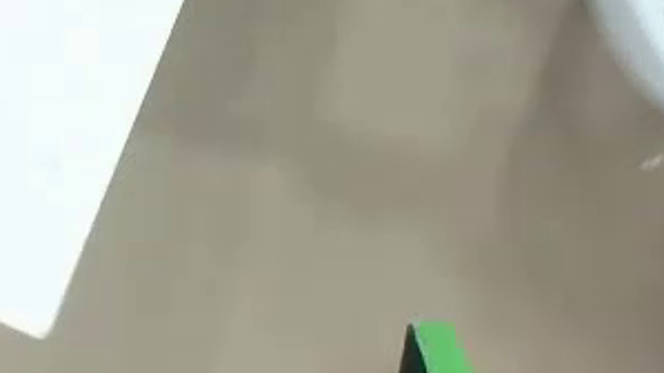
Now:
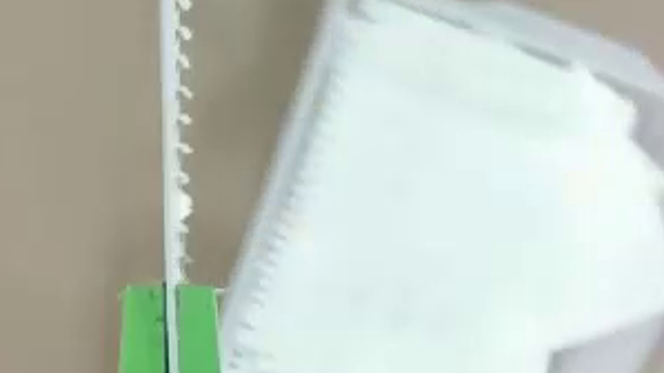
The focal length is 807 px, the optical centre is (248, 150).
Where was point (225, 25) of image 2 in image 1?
[602, 312]
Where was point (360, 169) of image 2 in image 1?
out of view
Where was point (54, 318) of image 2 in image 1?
out of view
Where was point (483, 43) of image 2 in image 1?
out of view
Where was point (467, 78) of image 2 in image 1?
out of view
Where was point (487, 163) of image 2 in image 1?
out of view
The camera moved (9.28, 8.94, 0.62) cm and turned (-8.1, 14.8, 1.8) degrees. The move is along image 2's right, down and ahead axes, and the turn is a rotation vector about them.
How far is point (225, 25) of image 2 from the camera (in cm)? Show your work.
Match in image 1: (602, 312)
Lens distortion: too large to triangulate
Depth ≈ 42.9 cm
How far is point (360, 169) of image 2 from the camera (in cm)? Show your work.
Match in image 1: out of view, so can't triangulate
Depth ≈ 42.6 cm
